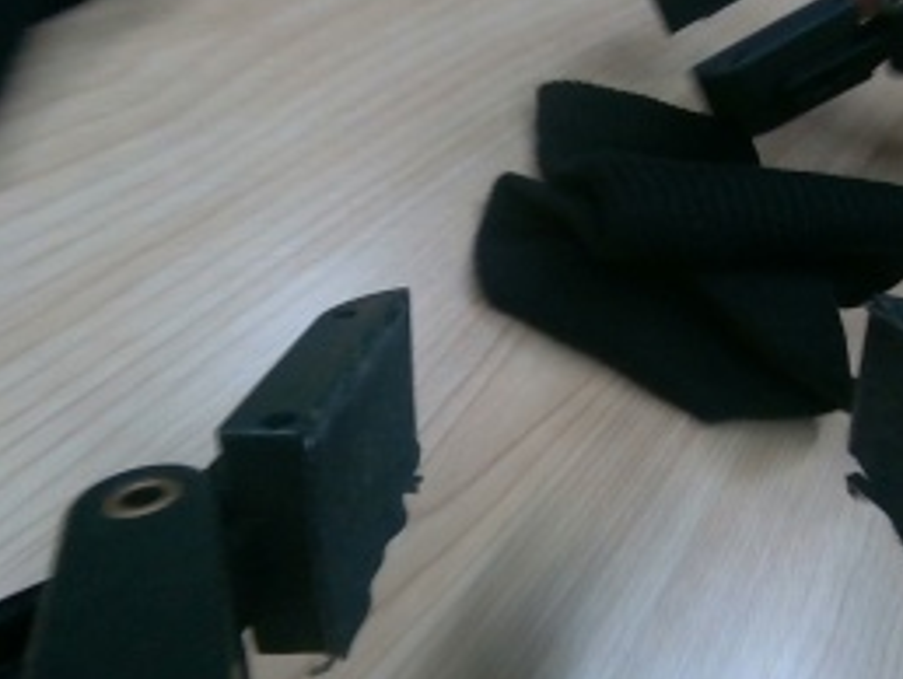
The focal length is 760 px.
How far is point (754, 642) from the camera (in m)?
0.147
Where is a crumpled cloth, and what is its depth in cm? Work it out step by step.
Pixel: (701, 278)
Endpoints: (493, 192), (836, 314)
Span in pixels = sqrt((836 - 493)^2 + (314 - 192)^2) = 364 px
True span ≈ 9.2 cm
Distance from the camera = focal length * true span / span in pixels = 760 * 9.2 / 364 = 19.2 cm
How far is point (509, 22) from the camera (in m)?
0.258
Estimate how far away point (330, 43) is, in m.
0.222
